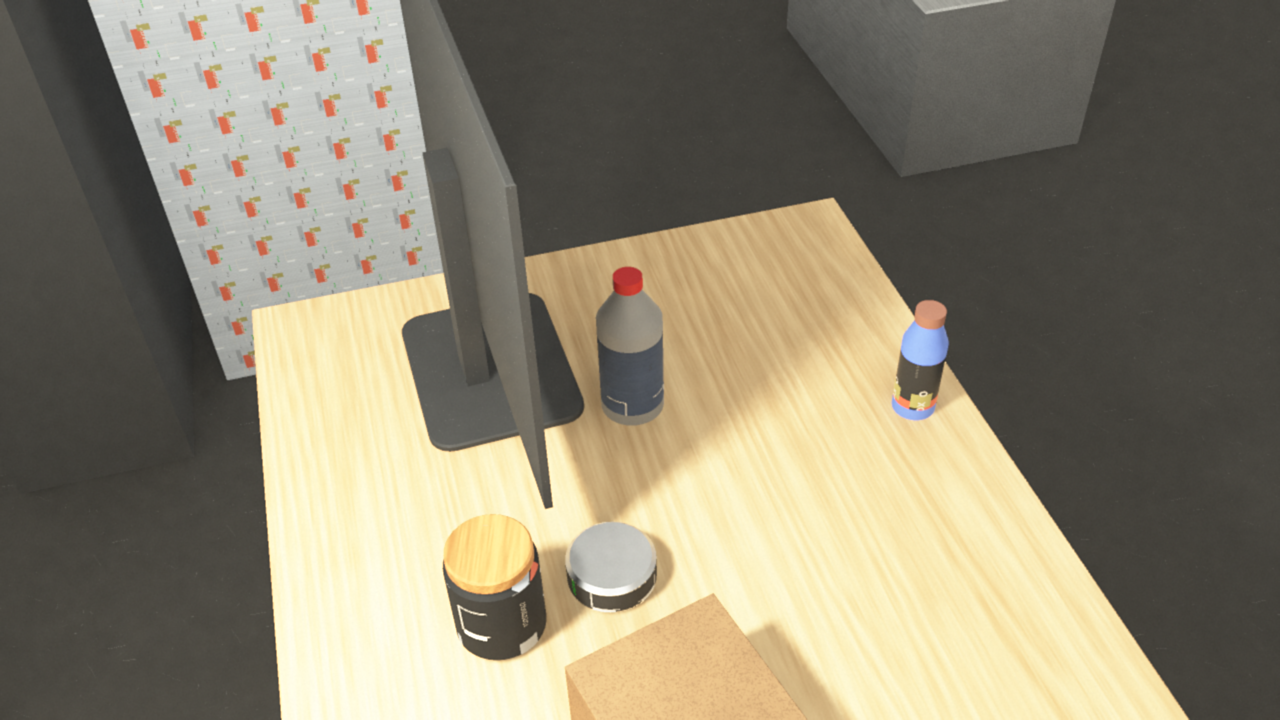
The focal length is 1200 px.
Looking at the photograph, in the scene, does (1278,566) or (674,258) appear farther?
(1278,566)

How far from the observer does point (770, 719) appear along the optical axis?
934 millimetres

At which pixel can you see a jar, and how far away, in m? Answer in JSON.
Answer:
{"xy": [494, 587], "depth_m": 1.005}

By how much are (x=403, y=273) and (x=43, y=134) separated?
685 mm

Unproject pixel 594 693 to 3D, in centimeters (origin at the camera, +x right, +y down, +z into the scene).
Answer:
(-3.6, 26.4, 95.4)

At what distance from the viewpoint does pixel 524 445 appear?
113.6 centimetres

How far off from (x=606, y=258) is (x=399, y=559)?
495mm

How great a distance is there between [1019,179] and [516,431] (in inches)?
68.68

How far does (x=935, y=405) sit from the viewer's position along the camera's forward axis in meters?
1.283

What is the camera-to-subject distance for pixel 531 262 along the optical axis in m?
1.490

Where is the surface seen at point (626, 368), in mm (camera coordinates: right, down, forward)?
(-14, 9, 1227)

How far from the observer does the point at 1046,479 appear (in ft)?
6.643

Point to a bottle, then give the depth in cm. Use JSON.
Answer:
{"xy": [921, 362], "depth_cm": 122.3}

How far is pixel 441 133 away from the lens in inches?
48.04

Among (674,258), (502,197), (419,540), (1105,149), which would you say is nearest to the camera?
(502,197)

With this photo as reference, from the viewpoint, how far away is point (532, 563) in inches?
40.59

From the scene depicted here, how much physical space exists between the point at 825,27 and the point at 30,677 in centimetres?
216.1

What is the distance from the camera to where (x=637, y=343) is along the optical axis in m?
1.205

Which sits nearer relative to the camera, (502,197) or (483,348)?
(502,197)
